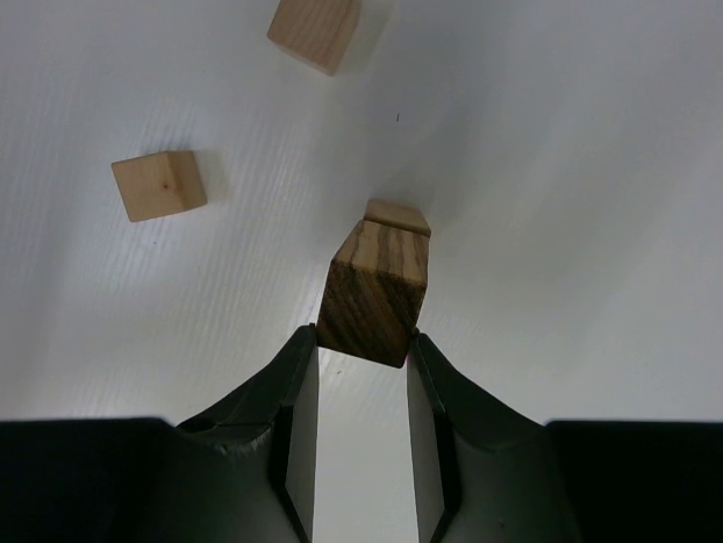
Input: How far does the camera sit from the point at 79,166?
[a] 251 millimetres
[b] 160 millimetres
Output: a
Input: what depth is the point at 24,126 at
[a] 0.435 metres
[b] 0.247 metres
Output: b
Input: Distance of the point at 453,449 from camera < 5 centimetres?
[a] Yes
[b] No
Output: b
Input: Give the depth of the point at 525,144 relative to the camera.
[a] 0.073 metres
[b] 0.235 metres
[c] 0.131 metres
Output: b
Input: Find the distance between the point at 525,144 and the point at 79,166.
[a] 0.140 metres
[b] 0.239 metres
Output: b
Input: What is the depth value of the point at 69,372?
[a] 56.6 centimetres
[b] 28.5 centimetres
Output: b
